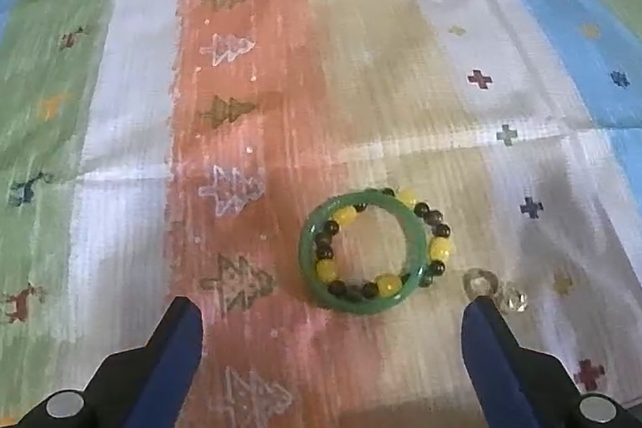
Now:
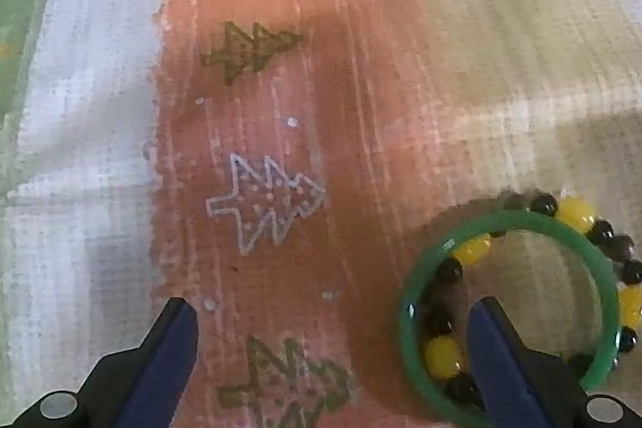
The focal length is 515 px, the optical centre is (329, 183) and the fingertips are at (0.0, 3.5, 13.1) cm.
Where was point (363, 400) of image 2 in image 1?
[280, 292]
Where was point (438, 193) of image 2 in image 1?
[328, 188]
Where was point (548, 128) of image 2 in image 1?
[395, 155]
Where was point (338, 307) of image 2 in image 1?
[269, 243]
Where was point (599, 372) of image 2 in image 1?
[411, 284]
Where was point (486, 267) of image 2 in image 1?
[353, 226]
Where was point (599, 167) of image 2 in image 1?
[425, 176]
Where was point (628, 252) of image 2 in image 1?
[438, 220]
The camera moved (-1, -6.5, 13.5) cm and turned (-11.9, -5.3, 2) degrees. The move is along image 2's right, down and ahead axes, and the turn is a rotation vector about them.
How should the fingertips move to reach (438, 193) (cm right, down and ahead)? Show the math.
In image 1: (328, 188)
Lens distortion: small
Corrected for the turn = (328, 188) rotated by (11.9, 5.3, -2) degrees = (375, 79)
Parallax in y = 79 - 193 = -114 px
Pixels from centre = 79 - 183 = -104 px
Depth = (focal length * move down - pixels from centre * move ahead) / parallax = (515 * (-6.5) - (-104) * 13.5) / (-114) = (-3347.5 - (-1404)) / (-114) = -1943.5 / (-114) = 17.0 cm
Right of the camera = (x - centre x) * depth / focal length = (438 - 329) * 17.0 / 515 = 3.6 cm
Down from the camera = (y - centre y) * depth / focal length = (193 - 183) * 17.0 / 515 = 0.3 cm
From the fingertips = (right, down, depth) - fingertips = (3.6, 0.3, 17.0) - (0.0, 3.5, 13.1) = (3.6, -3.2, 3.9) cm
Between the fingers? no
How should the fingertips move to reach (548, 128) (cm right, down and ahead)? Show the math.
In image 1: (395, 155)
Lens distortion: too large to triangulate
Estimated depth: about 17.2 cm
Right of the camera: about 7.8 cm
Down from the camera: about -2.0 cm
From the fingertips = (right, down, depth) - fingertips = (7.8, -2.0, 17.2) - (0.0, 3.5, 13.1) = (7.8, -5.5, 4.1) cm
Between the fingers? no
